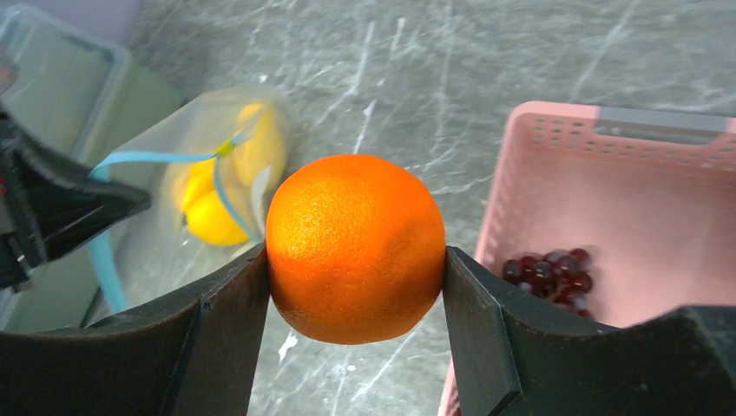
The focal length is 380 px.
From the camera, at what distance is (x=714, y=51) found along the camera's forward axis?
34.3 cm

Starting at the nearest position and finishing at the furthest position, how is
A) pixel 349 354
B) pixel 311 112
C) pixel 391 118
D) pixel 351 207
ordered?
pixel 351 207
pixel 349 354
pixel 391 118
pixel 311 112

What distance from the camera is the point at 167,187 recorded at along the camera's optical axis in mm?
553

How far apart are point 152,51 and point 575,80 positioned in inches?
25.39

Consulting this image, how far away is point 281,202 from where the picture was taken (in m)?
0.131

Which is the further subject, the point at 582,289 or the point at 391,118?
the point at 391,118

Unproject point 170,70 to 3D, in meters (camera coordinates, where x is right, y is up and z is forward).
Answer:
(-0.330, 0.220, 0.604)

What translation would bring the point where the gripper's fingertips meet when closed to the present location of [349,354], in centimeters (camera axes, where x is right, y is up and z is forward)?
(-2.2, -14.2, 25.9)

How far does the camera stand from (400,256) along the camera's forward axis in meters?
0.123

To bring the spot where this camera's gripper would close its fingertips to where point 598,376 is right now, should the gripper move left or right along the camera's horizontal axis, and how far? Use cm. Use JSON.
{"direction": "right", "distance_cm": 3.6}

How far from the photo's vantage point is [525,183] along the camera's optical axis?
37.6 centimetres

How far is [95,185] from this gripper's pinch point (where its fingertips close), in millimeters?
208

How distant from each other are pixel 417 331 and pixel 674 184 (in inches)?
10.76

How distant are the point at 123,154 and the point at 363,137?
0.852ft

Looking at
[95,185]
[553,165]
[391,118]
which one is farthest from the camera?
[391,118]

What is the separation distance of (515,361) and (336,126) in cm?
42.6

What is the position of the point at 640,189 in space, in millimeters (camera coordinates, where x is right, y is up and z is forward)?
(242, 15, 339)

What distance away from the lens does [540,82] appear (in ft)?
1.289

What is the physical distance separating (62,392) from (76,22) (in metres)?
0.782

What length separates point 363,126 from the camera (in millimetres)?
457

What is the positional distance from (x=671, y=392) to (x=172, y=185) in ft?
2.005

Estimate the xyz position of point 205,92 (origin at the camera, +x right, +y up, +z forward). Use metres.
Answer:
(-0.255, 0.172, 0.564)

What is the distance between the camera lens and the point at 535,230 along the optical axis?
364 mm

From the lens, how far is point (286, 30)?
53.2cm

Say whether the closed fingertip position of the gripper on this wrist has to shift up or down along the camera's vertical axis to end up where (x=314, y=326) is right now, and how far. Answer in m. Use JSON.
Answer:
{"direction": "down", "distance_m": 0.022}

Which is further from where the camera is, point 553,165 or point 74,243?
point 553,165

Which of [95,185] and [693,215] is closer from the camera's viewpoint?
[95,185]
